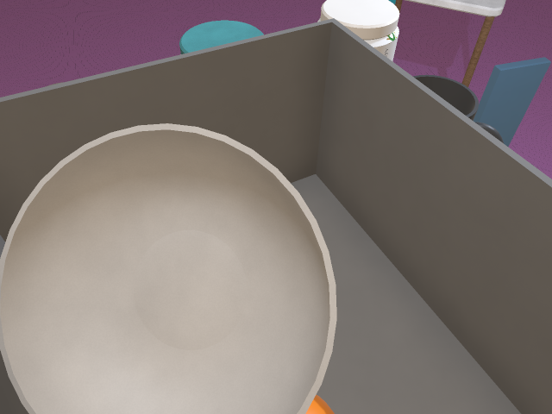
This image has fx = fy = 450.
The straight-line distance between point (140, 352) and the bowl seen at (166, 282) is 4.3 cm.
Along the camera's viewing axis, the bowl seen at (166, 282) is 26.0 cm out.
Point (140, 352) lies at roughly 25.8 cm from the camera.
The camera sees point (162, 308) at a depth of 25.9 cm.
